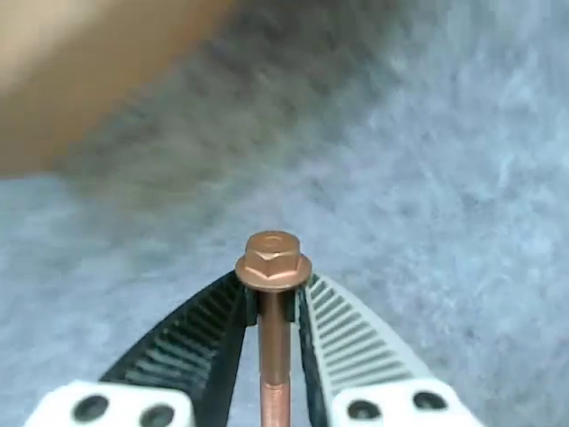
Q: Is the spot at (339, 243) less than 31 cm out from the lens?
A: Yes
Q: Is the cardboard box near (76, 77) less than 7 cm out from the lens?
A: No
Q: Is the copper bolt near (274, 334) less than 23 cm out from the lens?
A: Yes
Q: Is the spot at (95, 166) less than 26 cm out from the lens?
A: Yes
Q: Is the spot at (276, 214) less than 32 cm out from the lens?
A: Yes
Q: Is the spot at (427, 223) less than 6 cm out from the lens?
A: No
